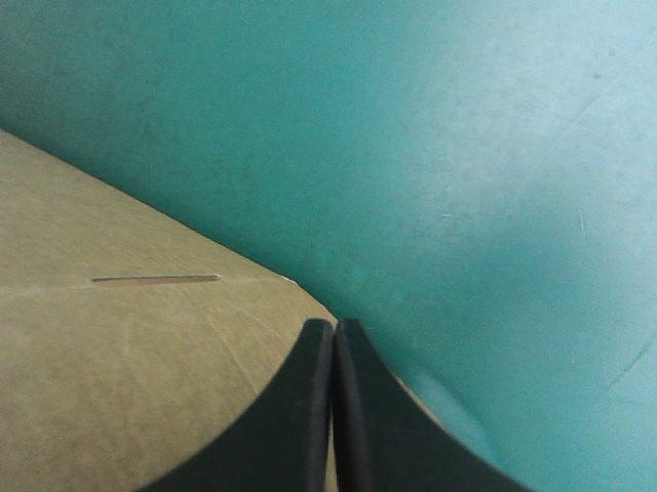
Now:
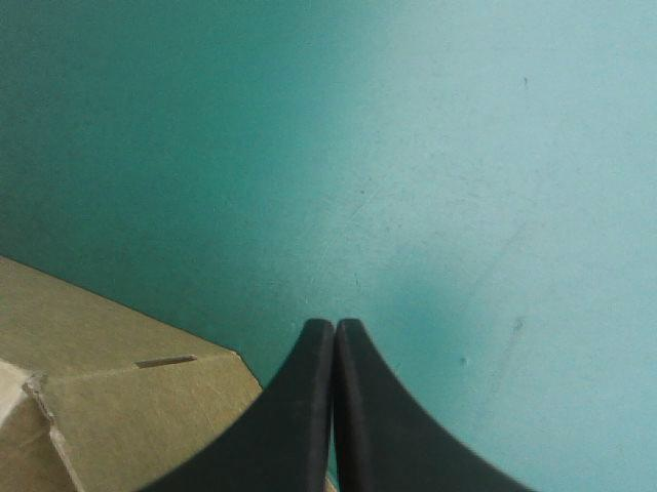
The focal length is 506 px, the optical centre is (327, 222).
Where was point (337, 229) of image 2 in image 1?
[552, 132]
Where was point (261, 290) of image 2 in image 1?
[426, 220]
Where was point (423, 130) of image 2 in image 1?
out of view
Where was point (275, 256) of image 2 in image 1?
[449, 172]
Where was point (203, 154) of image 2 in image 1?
[347, 21]
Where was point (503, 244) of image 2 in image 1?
out of view
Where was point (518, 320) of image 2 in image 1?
out of view
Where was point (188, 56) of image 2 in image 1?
out of view
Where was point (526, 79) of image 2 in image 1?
out of view
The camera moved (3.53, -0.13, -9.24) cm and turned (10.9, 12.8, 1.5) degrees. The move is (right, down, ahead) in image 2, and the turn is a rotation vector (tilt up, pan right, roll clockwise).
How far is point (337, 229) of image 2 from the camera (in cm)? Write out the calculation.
Same point in image 1: (552, 132)
Lens distortion: small
Corrected for the turn = (552, 132) rotated by (-10.9, -12.8, -1.5) degrees = (423, 228)
Parallax in x = 423 - 337 = 86 px
Pixels from centre = 423 - 327 = 96 px
Depth = (focal length * move right - pixels from centre * move ahead) / parallax = (506 * 3.53 - 96 * (-9.24)) / 86 = (1786.18 - (-887.04)) / 86 = 2673.22 / 86 = 31.1 cm
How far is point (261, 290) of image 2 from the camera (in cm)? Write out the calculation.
Same point in image 1: (426, 220)
Lens distortion: small
Corrected for the turn = (426, 220) rotated by (-10.9, -12.8, -1.5) degrees = (313, 316)
Parallax in x = 313 - 261 = 52 px
Pixels from centre = 313 - 327 = -14 px
Depth = (focal length * move right - pixels from centre * move ahead) / parallax = (506 * 3.53 - (-14) * (-9.24)) / 52 = (1786.18 - 129.36) / 52 = 1656.82 / 52 = 31.9 cm
